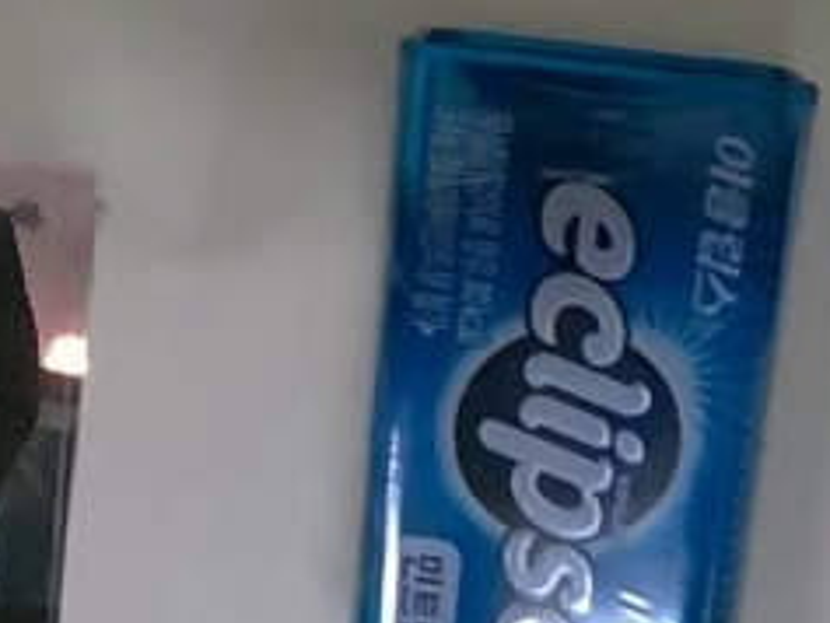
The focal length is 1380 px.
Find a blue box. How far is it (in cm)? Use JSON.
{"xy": [593, 197], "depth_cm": 12.8}
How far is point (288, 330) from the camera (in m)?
0.15
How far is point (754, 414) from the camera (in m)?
0.13
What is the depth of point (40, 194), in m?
0.15
